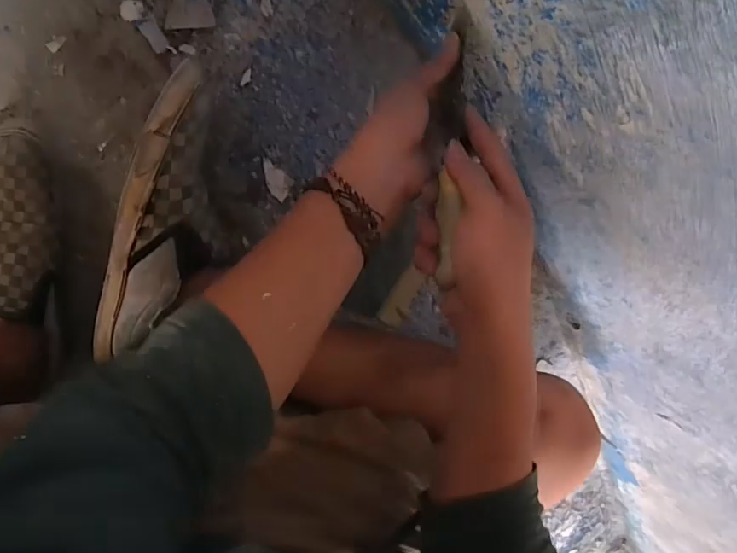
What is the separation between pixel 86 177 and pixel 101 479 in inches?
12.36

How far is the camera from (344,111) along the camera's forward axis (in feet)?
1.511

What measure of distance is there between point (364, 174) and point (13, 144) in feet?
0.933

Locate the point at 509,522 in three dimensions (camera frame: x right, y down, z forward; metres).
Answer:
(0.095, 0.163, 0.315)

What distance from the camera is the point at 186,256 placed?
1.221 ft

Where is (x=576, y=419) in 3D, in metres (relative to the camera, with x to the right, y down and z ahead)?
(0.189, 0.128, 0.439)

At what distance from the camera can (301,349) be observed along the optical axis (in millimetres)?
294

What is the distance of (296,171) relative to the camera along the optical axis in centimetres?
46.3

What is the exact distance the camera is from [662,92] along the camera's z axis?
249 millimetres

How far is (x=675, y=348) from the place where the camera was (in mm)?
378

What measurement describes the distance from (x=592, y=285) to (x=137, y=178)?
1.279ft

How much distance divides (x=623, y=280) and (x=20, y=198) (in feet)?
1.633

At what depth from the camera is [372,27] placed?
17.74 inches

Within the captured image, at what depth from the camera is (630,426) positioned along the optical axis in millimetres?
535

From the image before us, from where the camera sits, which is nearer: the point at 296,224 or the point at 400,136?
the point at 296,224

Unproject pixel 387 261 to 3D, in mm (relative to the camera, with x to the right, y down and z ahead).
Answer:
(18, -14, 487)

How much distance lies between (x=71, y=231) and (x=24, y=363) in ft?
0.425

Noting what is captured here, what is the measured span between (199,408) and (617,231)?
1.042ft

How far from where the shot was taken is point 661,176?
29.2 cm
